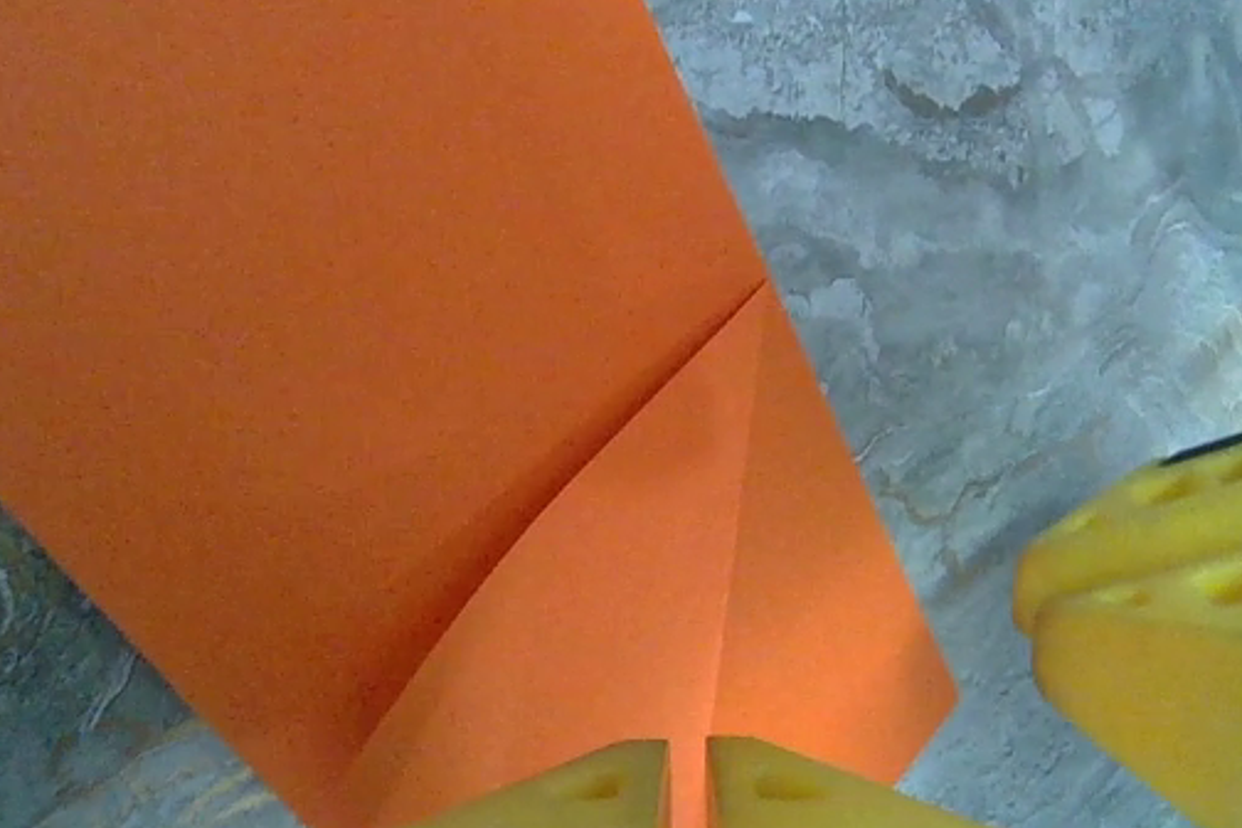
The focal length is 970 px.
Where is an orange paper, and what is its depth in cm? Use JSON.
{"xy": [316, 264], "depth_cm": 10.9}
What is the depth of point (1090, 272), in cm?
20.9
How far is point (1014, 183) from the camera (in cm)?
18.9
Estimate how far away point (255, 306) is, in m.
0.105
